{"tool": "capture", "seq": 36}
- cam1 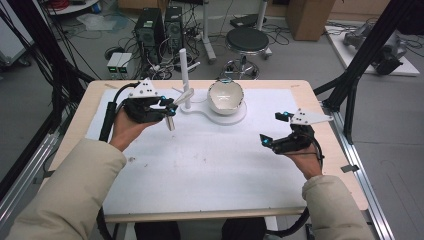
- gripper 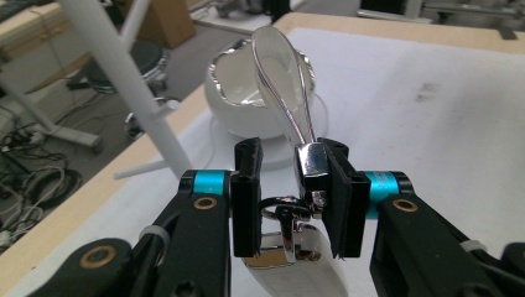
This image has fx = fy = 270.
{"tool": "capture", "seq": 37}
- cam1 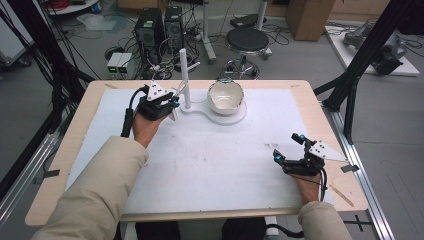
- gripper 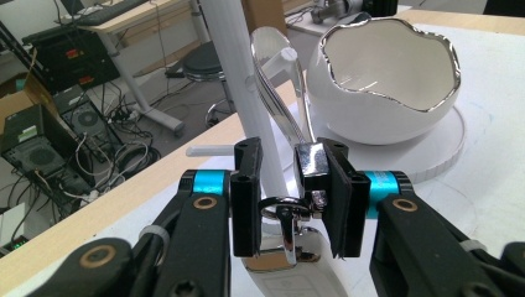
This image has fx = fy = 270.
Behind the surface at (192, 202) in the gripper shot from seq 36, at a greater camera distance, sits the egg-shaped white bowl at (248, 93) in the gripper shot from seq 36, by 11.7 in.
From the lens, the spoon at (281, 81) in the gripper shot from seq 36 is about 5.5 in away.
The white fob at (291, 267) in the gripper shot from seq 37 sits 3.5 in from the camera.
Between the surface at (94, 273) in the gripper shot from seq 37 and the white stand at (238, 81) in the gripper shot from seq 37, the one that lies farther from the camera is the white stand at (238, 81) in the gripper shot from seq 37.
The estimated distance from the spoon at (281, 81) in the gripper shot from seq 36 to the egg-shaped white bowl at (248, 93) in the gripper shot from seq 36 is 9.2 in.
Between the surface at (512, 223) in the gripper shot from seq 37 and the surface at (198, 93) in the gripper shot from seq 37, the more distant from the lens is the surface at (198, 93) in the gripper shot from seq 37.
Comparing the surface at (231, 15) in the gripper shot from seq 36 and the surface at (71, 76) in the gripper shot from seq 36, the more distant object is the surface at (231, 15) in the gripper shot from seq 36.
